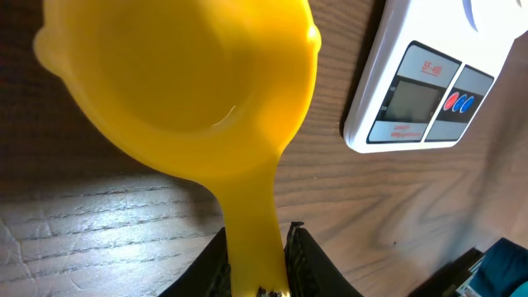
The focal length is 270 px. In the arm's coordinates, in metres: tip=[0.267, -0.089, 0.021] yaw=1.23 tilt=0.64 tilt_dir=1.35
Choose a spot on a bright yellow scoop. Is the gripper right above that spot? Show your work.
Bright yellow scoop: pixel (182, 91)
Going straight down, the gripper lands at: (263, 243)
Offset right in the picture ~ -0.014 m
Offset up in the picture ~ 0.050 m
Picture right, in the arm's axes = (cos(yaw), sin(yaw)) = (cos(1.23), sin(1.23)) = (0.334, 0.942)
Picture up, in the arm's axes = (-sin(yaw), cos(yaw)) = (-0.942, 0.334)
Move = offset right * picture right + offset up * picture up = -0.014 * (0.334, 0.942) + 0.050 * (-0.942, 0.334) = (-0.052, 0.004) m
Goal = tip + move = (0.267, -0.089) + (-0.052, 0.004) = (0.215, -0.085) m
Length of the move = sqrt((-0.052)**2 + 0.004**2) = 0.052 m
Lined up (within 0.02 m)? 0.052 >= 0.02, so no
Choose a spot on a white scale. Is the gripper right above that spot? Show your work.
White scale: pixel (421, 91)
Going straight down, the gripper lands at: (263, 243)
Offset right in the picture ~ 0.119 m
Offset up in the picture ~ 0.040 m
Picture right, in the arm's axes = (cos(yaw), sin(yaw)) = (cos(1.23), sin(1.23)) = (0.334, 0.942)
Picture up, in the arm's axes = (-sin(yaw), cos(yaw)) = (-0.942, 0.334)
Move = offset right * picture right + offset up * picture up = 0.119 * (0.334, 0.942) + 0.040 * (-0.942, 0.334) = (0.002, 0.125) m
Goal = tip + move = (0.267, -0.089) + (0.002, 0.125) = (0.269, 0.036) m
Length of the move = sqrt(0.002**2 + 0.125**2) = 0.125 m
Lined up (within 0.02 m)? 0.125 >= 0.02, so no
